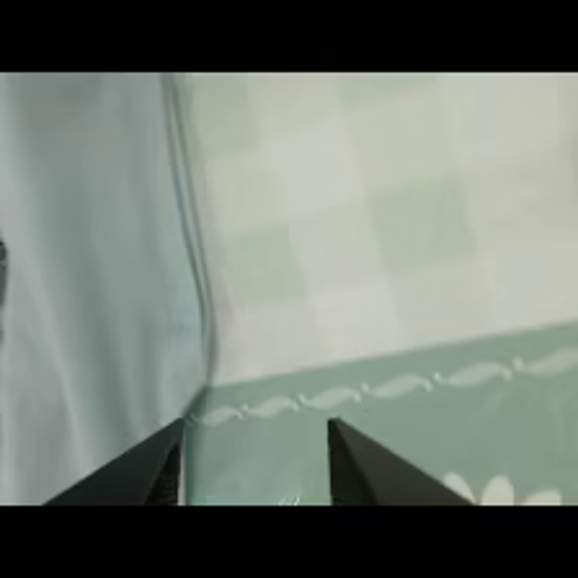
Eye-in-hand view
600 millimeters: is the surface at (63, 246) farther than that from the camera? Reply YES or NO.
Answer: NO.
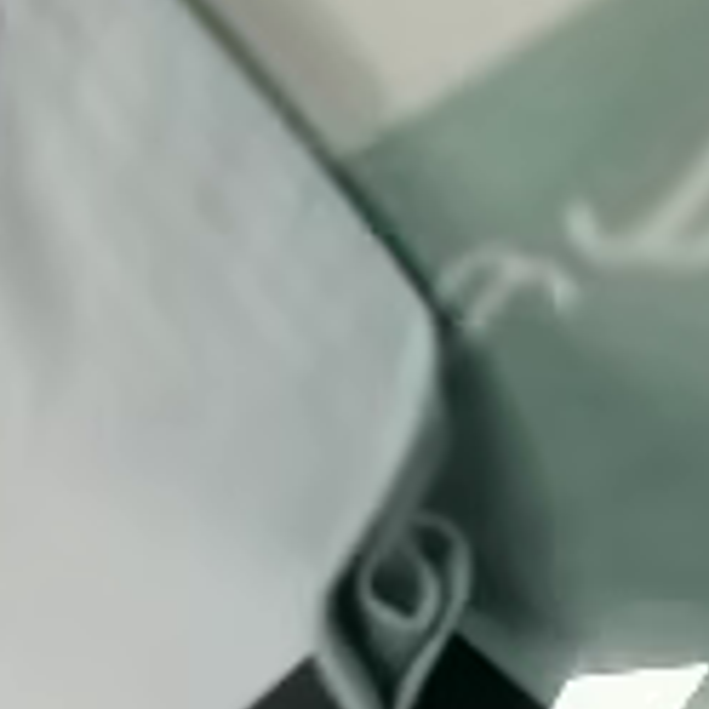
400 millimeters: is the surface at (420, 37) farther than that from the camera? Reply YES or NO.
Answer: NO.
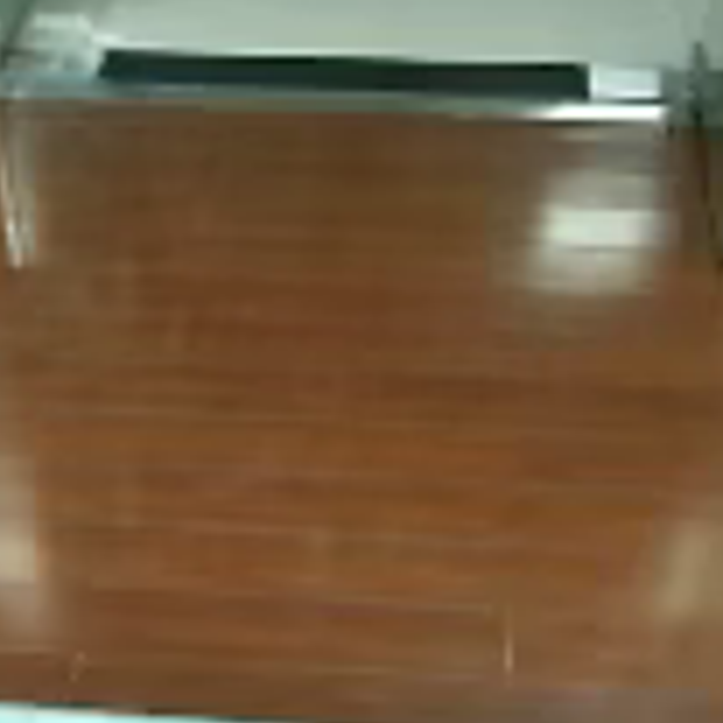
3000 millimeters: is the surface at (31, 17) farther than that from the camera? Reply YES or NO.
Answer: NO.
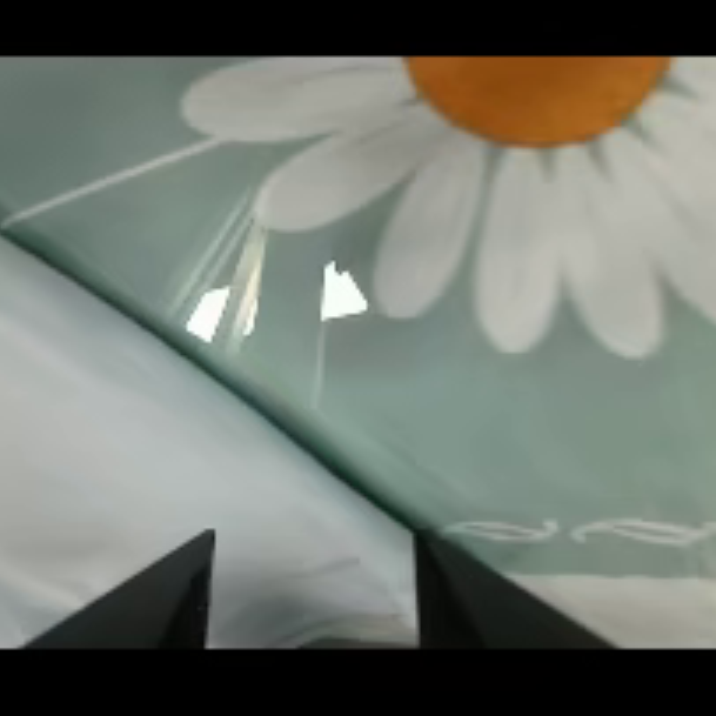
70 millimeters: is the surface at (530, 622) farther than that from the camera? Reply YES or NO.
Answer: YES.
